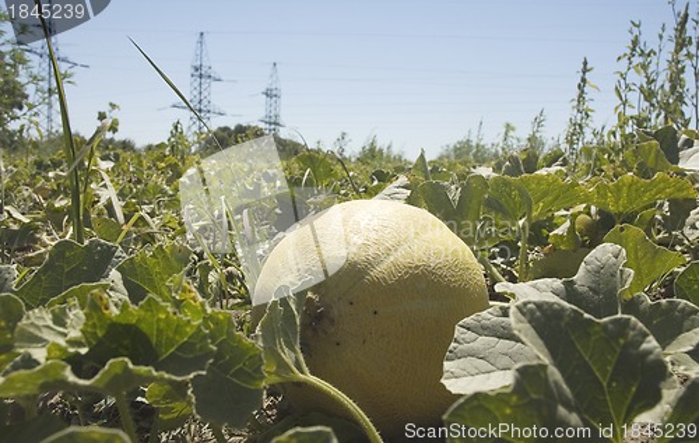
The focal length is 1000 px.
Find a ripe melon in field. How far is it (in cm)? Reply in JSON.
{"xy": [378, 306], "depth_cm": 85.0}
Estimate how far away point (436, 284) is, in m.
0.873
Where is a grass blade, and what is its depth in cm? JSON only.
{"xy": [178, 94], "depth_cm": 92.8}
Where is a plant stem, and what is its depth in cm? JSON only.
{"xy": [523, 250], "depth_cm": 111.9}
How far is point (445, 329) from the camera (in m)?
0.859
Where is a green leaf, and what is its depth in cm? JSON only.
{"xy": [596, 359], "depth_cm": 65.1}
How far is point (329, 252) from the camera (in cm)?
88.4
